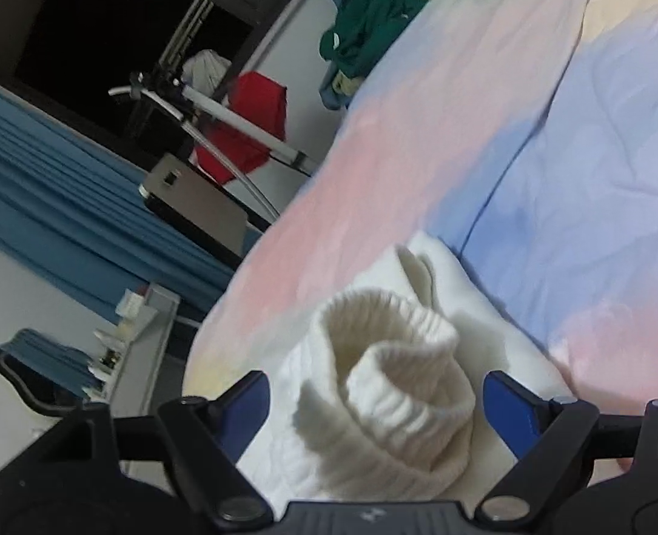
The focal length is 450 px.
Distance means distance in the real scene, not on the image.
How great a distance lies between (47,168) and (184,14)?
100.7 cm

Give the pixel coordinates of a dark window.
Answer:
(125,11)

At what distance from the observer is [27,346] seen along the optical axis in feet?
6.72

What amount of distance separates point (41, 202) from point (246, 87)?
1.42 meters

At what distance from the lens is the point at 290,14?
1595 mm

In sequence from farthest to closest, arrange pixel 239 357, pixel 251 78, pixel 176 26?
pixel 176 26 → pixel 251 78 → pixel 239 357

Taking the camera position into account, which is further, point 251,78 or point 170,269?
point 170,269

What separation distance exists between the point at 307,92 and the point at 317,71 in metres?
0.10

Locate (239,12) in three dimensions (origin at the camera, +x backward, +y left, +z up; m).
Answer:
(-1.720, 0.417, 1.107)

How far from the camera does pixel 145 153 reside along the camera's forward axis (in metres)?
2.21

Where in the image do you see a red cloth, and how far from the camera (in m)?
(261, 103), 1.400 m

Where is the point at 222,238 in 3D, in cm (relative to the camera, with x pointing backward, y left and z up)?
(-127.0, 30.7, 8.5)

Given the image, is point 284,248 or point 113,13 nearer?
point 284,248

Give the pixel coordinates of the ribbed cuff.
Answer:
[392, 406]

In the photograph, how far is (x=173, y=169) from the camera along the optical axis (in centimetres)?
137.3

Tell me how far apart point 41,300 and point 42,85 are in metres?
1.23

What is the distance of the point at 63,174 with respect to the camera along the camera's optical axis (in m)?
1.95

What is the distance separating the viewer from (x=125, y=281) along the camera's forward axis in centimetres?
221.7

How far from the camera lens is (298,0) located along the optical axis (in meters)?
1.56

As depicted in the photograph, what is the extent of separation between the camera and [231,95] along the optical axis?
1396 millimetres
